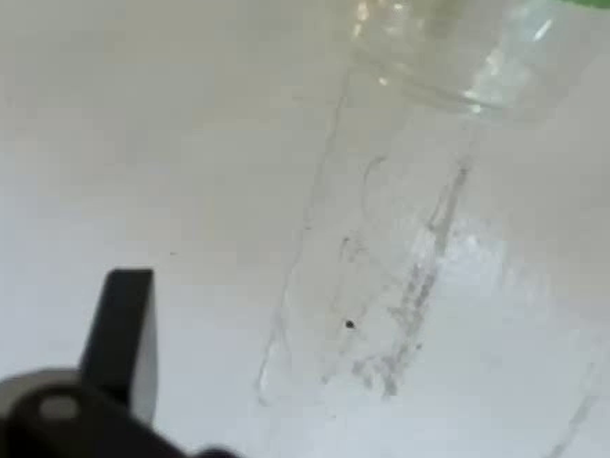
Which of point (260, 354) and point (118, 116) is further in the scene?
point (260, 354)

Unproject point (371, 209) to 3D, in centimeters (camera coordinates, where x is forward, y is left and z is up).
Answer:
(27.2, -1.7, 0.5)

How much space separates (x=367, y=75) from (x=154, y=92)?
55mm

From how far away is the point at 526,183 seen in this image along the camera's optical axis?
0.907 ft

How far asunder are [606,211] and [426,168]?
0.053 metres

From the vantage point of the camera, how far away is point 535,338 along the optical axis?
0.293 meters

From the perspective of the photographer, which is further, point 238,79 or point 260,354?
point 260,354

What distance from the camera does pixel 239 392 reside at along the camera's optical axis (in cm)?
28.5

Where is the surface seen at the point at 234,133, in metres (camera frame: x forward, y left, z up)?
(0.259, 0.018, 0.025)

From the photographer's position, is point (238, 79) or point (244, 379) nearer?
point (238, 79)

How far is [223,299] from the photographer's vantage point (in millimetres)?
275

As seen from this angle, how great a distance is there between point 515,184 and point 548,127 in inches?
0.68

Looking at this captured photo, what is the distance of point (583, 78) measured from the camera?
10.58 inches

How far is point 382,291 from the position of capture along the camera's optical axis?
281 millimetres

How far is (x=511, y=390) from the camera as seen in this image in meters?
0.298

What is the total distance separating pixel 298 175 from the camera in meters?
0.266

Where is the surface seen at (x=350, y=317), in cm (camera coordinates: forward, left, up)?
(28.2, -1.2, -2.4)

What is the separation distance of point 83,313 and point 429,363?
0.097m

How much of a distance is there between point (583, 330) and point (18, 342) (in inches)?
6.18

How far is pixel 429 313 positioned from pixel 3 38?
0.445ft

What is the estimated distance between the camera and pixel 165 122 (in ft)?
0.839
